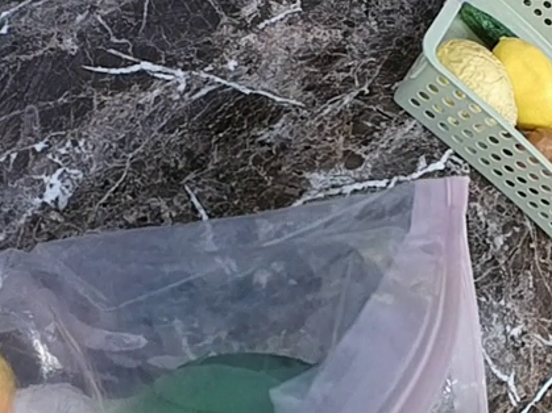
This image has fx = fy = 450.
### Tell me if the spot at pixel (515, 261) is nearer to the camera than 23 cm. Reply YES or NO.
NO

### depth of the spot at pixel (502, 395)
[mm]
330 mm

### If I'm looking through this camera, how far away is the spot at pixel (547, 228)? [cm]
34.8 cm

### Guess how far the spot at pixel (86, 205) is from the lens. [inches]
11.7 in

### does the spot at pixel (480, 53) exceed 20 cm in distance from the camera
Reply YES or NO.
YES

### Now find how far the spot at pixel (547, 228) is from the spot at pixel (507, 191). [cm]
5.5 cm

